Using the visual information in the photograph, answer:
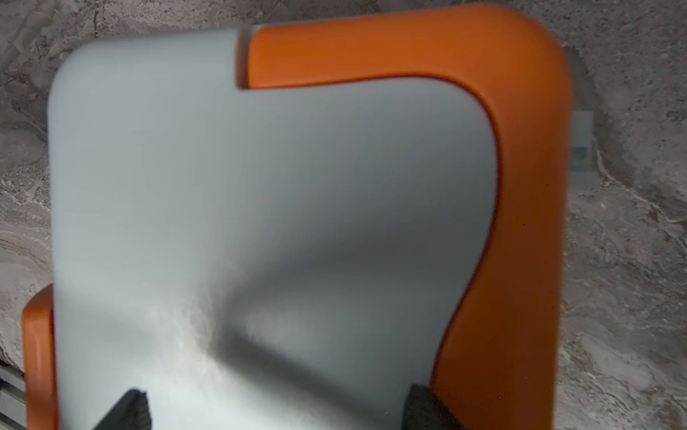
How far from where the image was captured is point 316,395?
105 millimetres

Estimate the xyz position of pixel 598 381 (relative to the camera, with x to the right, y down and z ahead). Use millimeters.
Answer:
(141, 87, 252)

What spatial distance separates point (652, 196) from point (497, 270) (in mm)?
194

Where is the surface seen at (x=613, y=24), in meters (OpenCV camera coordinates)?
(0.142, -0.096, 0.230)

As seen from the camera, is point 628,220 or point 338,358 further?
point 628,220

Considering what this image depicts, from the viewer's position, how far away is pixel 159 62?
0.331 feet

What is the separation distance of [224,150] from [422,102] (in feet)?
0.17

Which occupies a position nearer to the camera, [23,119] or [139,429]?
[139,429]

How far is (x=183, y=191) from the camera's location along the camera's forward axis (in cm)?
10.4

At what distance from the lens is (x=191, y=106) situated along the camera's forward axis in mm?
100

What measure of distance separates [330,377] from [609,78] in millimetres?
223

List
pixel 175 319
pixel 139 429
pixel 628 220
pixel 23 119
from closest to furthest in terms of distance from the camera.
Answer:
pixel 139 429 < pixel 175 319 < pixel 628 220 < pixel 23 119

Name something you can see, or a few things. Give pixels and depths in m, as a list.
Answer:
- orange handle (512,152): 0.092 m

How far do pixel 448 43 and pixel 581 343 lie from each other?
0.22m

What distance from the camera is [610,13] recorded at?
0.23 metres

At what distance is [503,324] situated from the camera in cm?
9.6

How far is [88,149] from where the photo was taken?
0.11 m

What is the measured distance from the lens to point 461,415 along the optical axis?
0.324 ft
